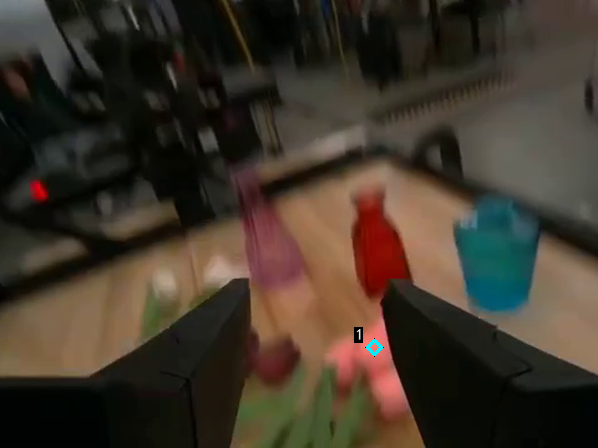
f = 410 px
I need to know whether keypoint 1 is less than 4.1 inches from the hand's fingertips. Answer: no
